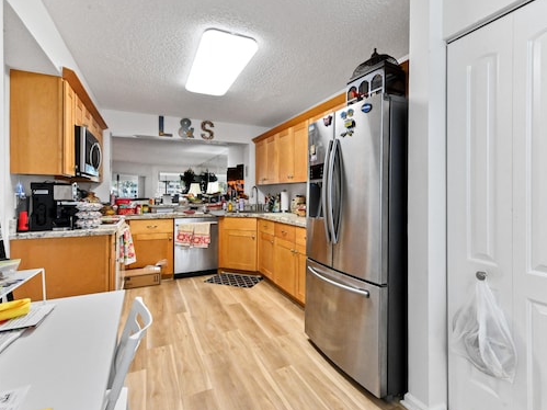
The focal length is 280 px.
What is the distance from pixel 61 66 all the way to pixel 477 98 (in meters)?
2.81

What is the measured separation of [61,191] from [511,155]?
347 cm

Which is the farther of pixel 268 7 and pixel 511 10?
pixel 268 7

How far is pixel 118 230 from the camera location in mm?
2730

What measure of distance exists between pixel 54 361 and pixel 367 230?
1.49 metres

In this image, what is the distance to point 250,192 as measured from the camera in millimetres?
5135

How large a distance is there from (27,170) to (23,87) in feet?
2.00

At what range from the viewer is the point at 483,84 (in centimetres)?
134

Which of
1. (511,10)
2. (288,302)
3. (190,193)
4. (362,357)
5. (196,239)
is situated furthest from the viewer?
(190,193)

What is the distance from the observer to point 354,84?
1.99 m

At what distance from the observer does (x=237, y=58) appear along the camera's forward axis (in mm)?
2389

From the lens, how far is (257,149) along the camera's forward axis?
16.2 ft

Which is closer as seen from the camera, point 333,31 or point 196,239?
point 333,31

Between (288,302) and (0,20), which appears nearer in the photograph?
(0,20)

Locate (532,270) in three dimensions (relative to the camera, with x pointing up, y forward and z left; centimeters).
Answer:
(-28, 118, -111)

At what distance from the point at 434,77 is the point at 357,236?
98cm

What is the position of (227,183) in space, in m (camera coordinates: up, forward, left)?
(0.41, 5.37, 0.86)

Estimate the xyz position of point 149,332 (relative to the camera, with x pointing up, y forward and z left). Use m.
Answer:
(-1.09, 2.45, 1.05)

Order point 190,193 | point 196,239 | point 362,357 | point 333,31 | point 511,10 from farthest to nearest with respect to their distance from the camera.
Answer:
point 190,193 > point 196,239 > point 333,31 > point 362,357 > point 511,10

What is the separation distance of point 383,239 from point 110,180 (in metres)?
3.88

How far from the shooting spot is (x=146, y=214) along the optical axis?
4.04m

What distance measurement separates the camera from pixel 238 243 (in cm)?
412

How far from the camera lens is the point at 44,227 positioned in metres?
2.25
